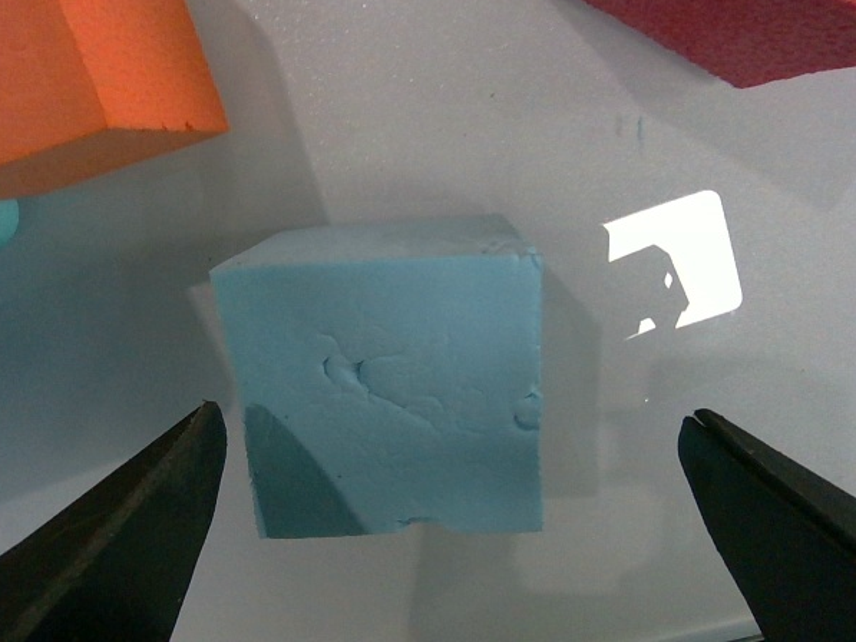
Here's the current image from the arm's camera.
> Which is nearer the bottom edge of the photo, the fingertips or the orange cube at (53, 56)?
the fingertips
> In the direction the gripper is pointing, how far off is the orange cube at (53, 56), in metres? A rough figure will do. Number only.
0.03
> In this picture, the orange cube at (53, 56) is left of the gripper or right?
left
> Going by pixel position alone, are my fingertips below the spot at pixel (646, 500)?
no
